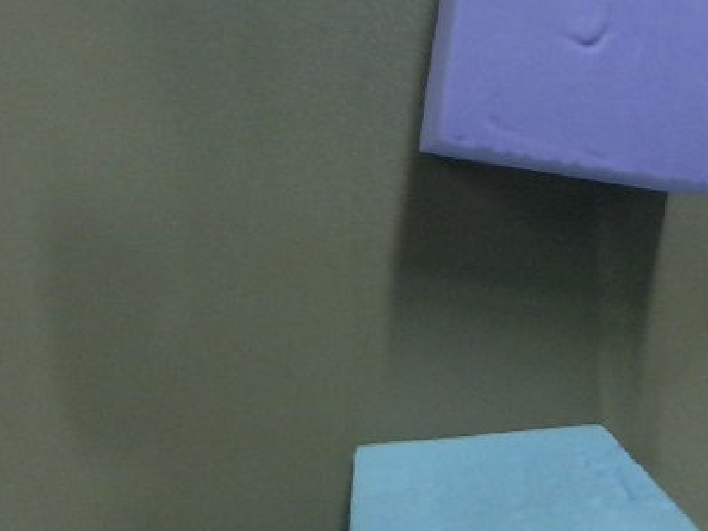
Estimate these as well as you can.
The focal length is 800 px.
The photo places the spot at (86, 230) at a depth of 19 cm.
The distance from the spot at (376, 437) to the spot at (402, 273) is 4 cm.
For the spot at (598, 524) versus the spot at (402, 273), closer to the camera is the spot at (598, 524).
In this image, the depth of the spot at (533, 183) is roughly 18 cm.
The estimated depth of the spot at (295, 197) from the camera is 18 cm.
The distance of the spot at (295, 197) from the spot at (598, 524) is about 10 cm.
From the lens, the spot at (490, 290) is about 19 cm away.
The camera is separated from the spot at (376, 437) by 19 cm.
